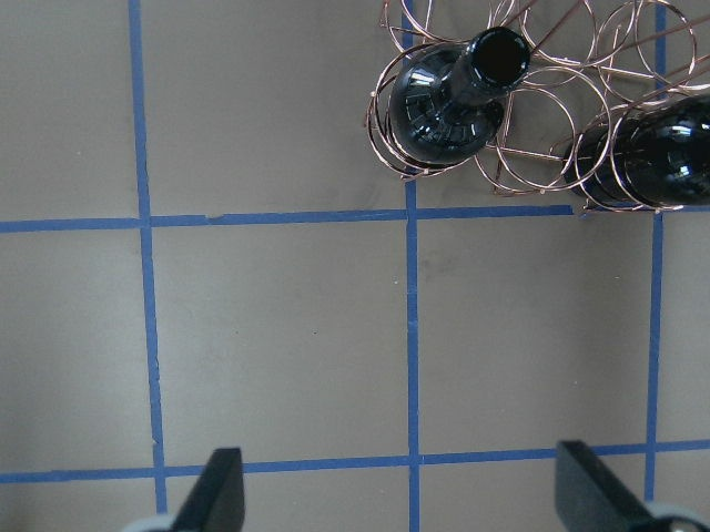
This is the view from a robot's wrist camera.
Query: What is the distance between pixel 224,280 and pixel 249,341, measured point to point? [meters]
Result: Approximately 0.062 m.
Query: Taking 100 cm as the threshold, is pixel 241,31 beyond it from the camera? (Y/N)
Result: N.
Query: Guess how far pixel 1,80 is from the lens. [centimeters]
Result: Approximately 44.9 cm.
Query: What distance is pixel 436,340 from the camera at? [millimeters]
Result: Approximately 490 mm.
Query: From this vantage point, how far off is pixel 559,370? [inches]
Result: Approximately 19.6 in.
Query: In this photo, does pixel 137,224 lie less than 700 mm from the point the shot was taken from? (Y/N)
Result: Y.
